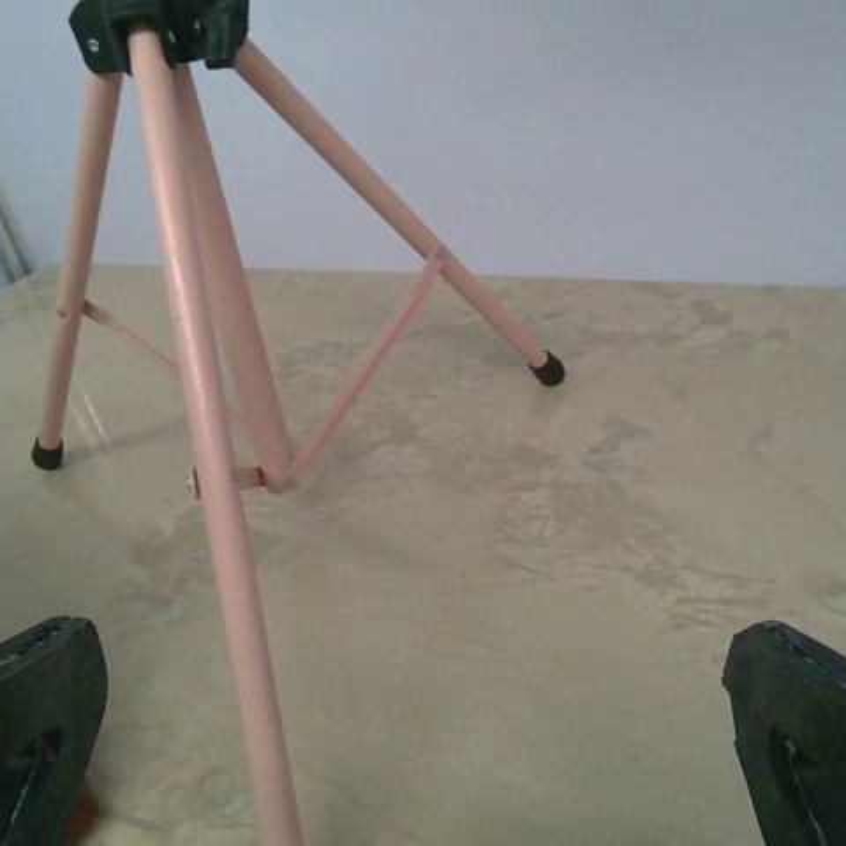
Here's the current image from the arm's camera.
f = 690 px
In the wrist view, how should the gripper be shifted to sit in line with the joint at (200, 30)? No need to be exact. -> left: 0.08 m, then up: 0.09 m
What's the approach-axis offset to the pink leg at (200, 365) from the fingertips? No need to be exact. -> 0.14 m
What lateral offset separates the pink leg at (200, 365) from the gripper's fingertips? No need to be exact. -> left: 0.07 m
